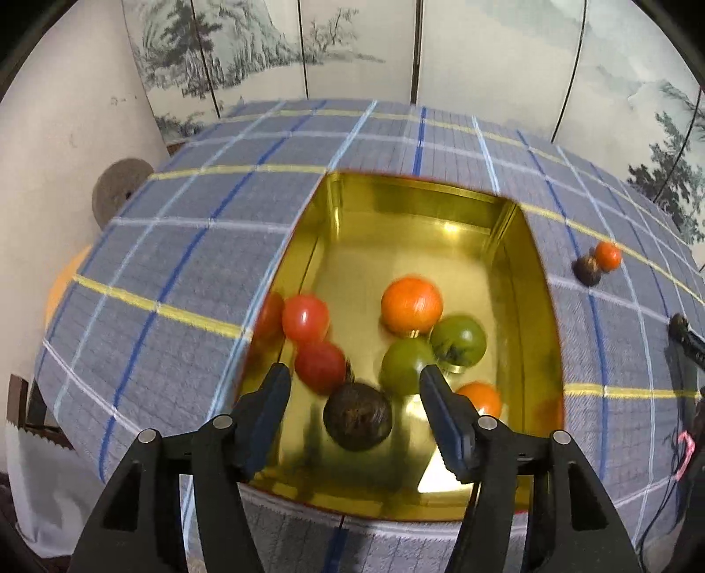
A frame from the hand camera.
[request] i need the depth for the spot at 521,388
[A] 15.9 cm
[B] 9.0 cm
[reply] [A]
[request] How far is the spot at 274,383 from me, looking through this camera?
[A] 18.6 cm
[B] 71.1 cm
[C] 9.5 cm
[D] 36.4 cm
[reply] [C]
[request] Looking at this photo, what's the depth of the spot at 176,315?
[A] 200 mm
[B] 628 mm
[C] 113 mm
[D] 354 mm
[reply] [A]
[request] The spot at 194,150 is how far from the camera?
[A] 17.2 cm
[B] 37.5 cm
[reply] [B]
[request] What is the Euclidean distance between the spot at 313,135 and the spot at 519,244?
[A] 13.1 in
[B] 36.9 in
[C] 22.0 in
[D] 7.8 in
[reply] [A]
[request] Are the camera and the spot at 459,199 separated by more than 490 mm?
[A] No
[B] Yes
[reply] [A]
